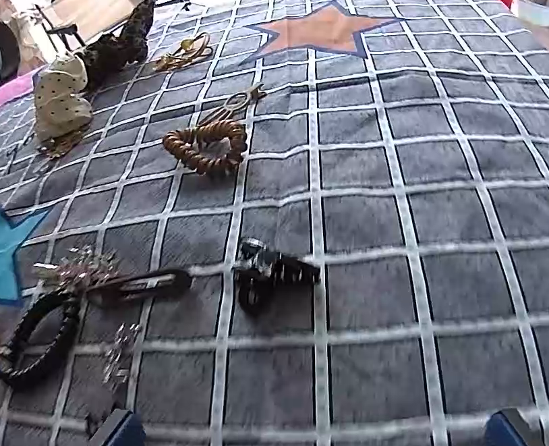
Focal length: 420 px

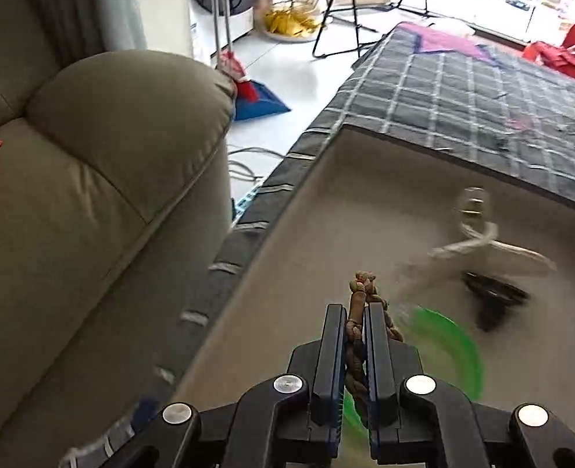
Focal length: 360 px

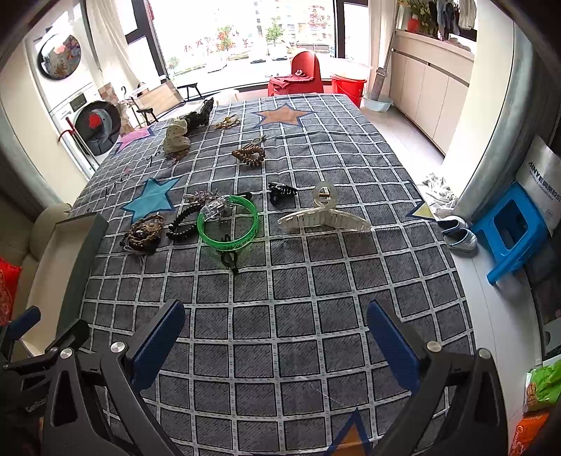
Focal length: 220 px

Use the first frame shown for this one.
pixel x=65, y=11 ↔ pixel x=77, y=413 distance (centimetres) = 178
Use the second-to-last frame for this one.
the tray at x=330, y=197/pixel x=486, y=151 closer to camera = tray at x=330, y=197
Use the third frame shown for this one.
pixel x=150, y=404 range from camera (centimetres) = 15
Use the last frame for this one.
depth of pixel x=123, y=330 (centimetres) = 20
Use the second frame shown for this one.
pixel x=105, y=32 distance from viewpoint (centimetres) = 65
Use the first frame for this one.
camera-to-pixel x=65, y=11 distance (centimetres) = 142
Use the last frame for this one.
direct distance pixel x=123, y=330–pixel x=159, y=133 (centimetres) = 54
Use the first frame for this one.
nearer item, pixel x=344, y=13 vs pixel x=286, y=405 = pixel x=286, y=405
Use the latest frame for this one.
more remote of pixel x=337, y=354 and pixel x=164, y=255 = pixel x=164, y=255
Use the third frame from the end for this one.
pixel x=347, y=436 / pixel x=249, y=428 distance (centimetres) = 4
